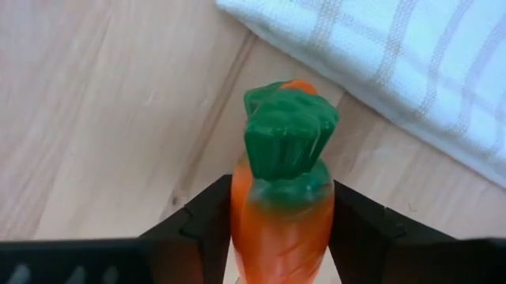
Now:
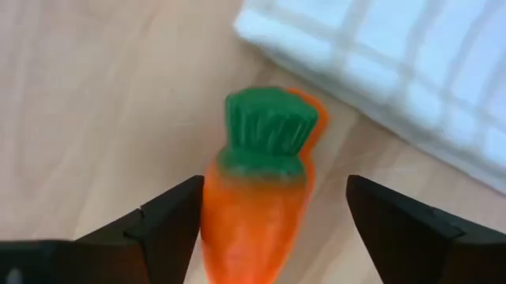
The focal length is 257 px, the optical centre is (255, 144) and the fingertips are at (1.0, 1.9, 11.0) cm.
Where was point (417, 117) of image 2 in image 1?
[402, 95]
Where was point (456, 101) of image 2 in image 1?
[442, 79]
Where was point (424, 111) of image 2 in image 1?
[409, 90]
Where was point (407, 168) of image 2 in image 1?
[392, 149]
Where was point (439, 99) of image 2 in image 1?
[425, 77]
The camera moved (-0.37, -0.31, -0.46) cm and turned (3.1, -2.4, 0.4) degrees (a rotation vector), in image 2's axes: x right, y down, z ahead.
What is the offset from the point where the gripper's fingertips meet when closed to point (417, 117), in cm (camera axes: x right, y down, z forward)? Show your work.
In image 1: (402, 95)
Lens distortion: small
With the camera's turn undone = (402, 95) rotated by (-3.1, 2.4, -0.4) degrees = (415, 107)
Shift in y = 107 - 117 = -10 px
Pixels from centre = 107 - 144 = -37 px
Depth = (focal length × move down - pixels from centre × move ahead) / shift = (257 × (-0.31) - (-37) × (-0.46)) / (-10) = (-79.67 - 17.02) / (-10) = -96.69 / (-10) = 9.7 cm
Right of the camera = (x - centre x) × depth / focal length = (417 - 255) × 9.7 / 257 = 6.1 cm
Down from the camera = (y - centre y) × depth / focal length = (117 - 144) × 9.7 / 257 = -1.0 cm
From the fingertips = (right, down, depth) - fingertips = (6.1, -1.0, 9.7) - (1.0, 1.9, 11.0) = (5.1, -2.9, -1.3) cm
Between the fingers? no
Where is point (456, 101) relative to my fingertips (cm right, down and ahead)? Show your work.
In image 1: (442, 79)
Lens distortion: small
With the camera's turn undone = (442, 79) rotated by (-3.1, 2.4, -0.4) degrees = (456, 90)
Shift in y = 90 - 101 = -11 px
Pixels from centre = 90 - 144 = -54 px
Depth = (focal length × move down - pixels from centre × move ahead) / shift = (257 × (-0.31) - (-54) × (-0.46)) / (-11) = (-79.67 - 24.84) / (-11) = -104.51 / (-11) = 9.5 cm
Right of the camera = (x - centre x) × depth / focal length = (456 - 255) × 9.5 / 257 = 7.4 cm
Down from the camera = (y - centre y) × depth / focal length = (101 - 144) × 9.5 / 257 = -1.6 cm
From the fingertips = (right, down, depth) - fingertips = (7.4, -1.6, 9.5) - (1.0, 1.9, 11.0) = (6.4, -3.5, -1.5) cm
Between the fingers? no
